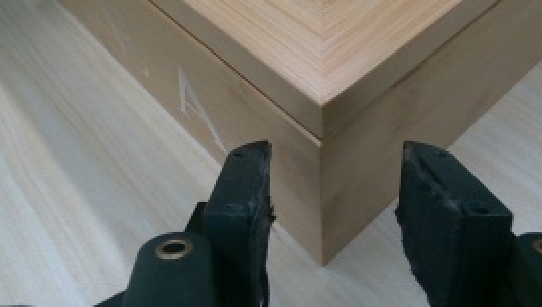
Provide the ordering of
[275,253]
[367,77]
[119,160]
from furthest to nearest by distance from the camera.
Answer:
[119,160] > [275,253] > [367,77]

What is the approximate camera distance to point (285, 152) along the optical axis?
114mm

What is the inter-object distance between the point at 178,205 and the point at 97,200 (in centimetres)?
3.3

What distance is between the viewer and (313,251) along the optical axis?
150 mm

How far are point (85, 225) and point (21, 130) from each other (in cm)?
6.4

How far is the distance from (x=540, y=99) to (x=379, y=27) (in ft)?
0.427

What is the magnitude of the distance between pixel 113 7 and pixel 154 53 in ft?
0.082

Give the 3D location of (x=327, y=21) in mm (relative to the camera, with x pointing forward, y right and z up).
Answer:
(97, 13, 29)

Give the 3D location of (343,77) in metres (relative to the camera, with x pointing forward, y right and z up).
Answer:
(0.088, 0.015, 0.015)

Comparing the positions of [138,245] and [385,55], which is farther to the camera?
[138,245]

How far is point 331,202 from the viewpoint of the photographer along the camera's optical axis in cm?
12.0

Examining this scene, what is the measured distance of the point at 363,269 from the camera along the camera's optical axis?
0.151 meters

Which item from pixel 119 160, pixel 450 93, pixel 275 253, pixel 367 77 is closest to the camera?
pixel 367 77

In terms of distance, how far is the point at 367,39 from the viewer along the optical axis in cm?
9.3

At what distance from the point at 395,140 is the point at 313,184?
31mm

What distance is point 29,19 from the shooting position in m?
0.250

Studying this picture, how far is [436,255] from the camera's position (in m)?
0.082

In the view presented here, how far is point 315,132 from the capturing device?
0.306 ft

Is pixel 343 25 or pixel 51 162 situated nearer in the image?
pixel 343 25

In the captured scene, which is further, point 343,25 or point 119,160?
point 119,160

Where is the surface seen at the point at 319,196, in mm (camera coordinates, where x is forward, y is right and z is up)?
(114, 13, -11)

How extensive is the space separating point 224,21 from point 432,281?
2.80 inches

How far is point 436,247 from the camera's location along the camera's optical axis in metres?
0.081
